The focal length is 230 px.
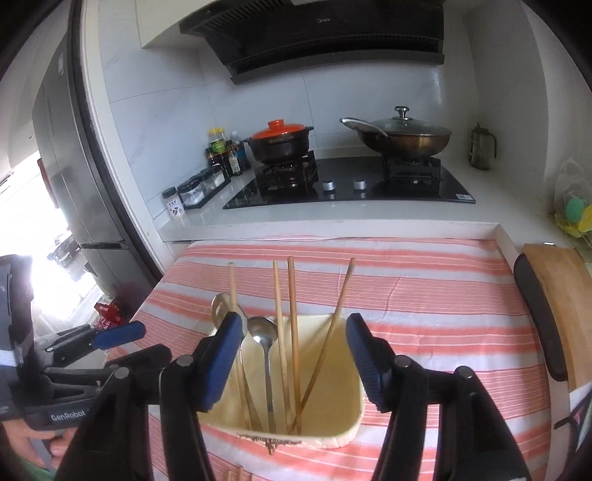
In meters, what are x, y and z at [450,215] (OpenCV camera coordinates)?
(0.371, -0.094, 0.433)

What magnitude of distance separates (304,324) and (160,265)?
0.712 m

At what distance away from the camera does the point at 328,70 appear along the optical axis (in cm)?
70.9

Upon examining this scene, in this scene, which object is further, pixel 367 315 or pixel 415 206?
pixel 415 206

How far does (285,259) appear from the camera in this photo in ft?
1.701

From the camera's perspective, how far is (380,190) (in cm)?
58.2

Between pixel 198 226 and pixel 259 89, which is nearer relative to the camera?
pixel 198 226

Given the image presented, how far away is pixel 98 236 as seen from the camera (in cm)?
81.1

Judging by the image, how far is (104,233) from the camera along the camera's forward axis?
0.769 meters

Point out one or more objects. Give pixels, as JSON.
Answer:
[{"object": "utensil holder", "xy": [333, 418]}]

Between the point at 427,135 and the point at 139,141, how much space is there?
902 millimetres

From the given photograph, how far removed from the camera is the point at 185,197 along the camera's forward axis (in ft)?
2.437

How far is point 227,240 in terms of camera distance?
2.086ft

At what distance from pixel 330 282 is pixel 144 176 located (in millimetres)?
696

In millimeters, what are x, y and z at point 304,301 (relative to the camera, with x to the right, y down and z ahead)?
(23, 83, 410)

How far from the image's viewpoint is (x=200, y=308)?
444 mm

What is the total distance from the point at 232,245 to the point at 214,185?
1.284 ft
